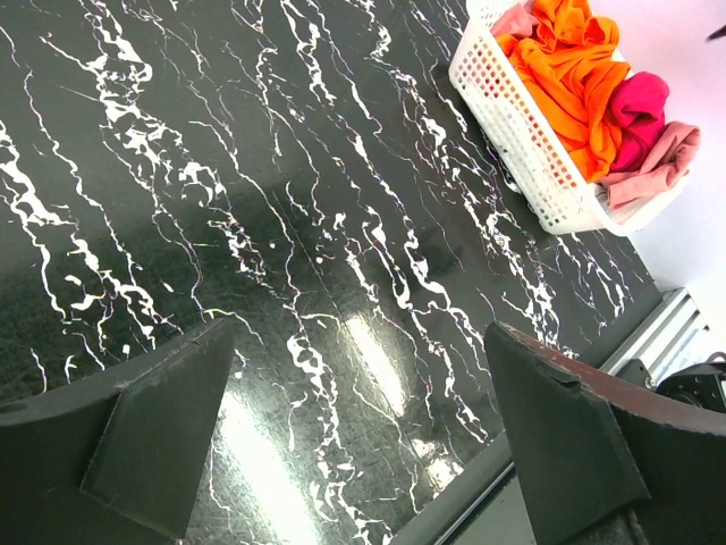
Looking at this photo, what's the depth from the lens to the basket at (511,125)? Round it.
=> 22 in or so.
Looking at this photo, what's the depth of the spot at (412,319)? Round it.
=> 19 in or so.
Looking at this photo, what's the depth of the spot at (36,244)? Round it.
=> 13 in or so.
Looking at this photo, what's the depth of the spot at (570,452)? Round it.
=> 4 in or so.
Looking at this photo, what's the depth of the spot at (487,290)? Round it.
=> 21 in or so.
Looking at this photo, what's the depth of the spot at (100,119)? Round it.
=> 15 in or so.
